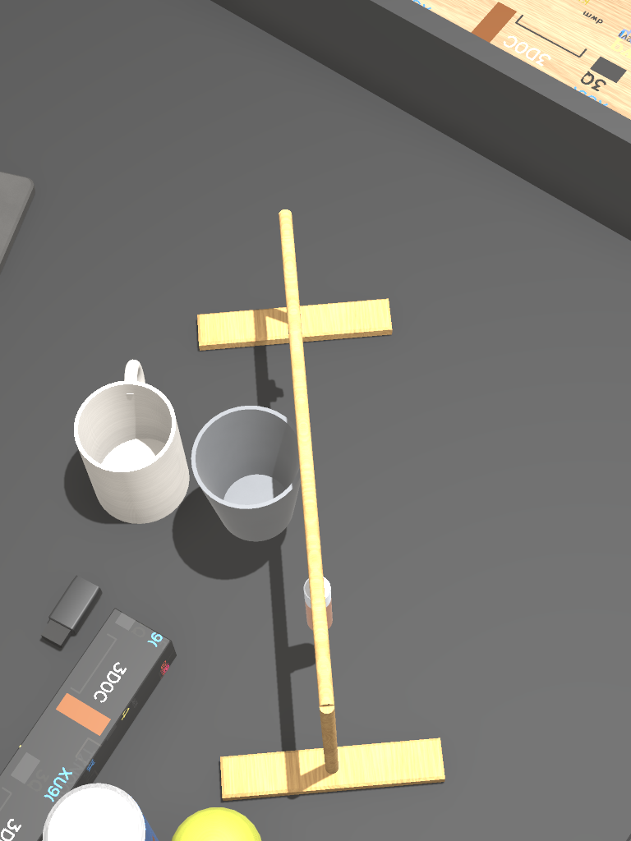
1. Quick one: depth of the spot at [199, 817], in feet? A rough figure will do.
3 feet
2. Is it more than 2.3 feet from the camera to the mug near [129, 441]? True or false?
true
3. Where along the depth axis is the cup near [249, 470], counting from the camera, in feet? A rough figure will do.
4 feet
4. I need the actual distance from the spot at [565, 95] to the plug near [71, 611], not the on-screen one. (in feet) A rough figure will do.
2 feet
5. Camera-to-plug near [71, 611] range, in feet? A rough figure will do.
4 feet
6. what is distance of the spot at [565, 95] to the camera
(in feet) A rough figure will do.
4 feet
7. Range to the spot at [129, 449], in feet? A rough figure will do.
4 feet
